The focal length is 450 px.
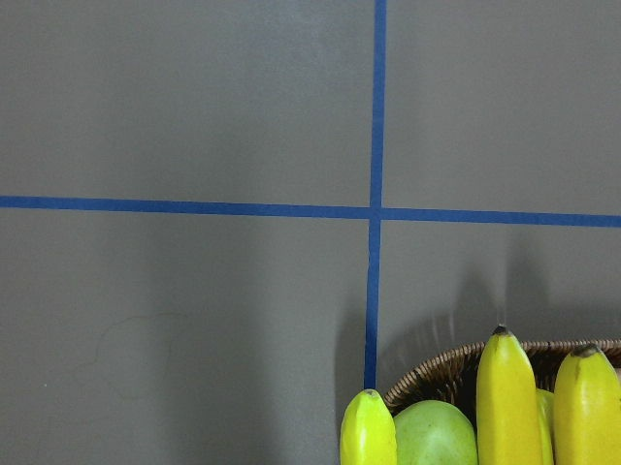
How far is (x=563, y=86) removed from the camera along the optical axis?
15.01 inches

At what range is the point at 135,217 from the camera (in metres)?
0.375

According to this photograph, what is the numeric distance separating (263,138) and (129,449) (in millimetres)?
284

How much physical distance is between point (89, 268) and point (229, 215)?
4.92 inches

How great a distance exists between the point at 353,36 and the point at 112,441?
0.397 meters

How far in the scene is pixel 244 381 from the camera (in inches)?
14.76

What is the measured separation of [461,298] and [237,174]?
216 mm

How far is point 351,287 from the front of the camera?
0.377 metres

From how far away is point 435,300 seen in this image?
37.8 centimetres

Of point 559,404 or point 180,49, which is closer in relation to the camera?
point 559,404

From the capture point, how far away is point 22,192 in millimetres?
374

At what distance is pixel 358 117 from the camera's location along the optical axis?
379 millimetres

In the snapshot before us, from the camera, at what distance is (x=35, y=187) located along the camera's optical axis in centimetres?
37.4

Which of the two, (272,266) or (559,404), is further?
(272,266)

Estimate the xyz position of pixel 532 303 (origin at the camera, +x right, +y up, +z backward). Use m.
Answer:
(0.188, -0.062, -0.379)

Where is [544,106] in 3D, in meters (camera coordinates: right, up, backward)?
(0.200, 0.107, -0.381)

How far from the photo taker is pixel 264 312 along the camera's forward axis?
376 millimetres

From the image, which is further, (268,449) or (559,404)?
(268,449)

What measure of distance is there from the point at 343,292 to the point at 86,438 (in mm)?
247

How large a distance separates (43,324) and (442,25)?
0.420m

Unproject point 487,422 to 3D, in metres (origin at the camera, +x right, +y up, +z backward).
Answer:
(0.119, -0.130, -0.301)
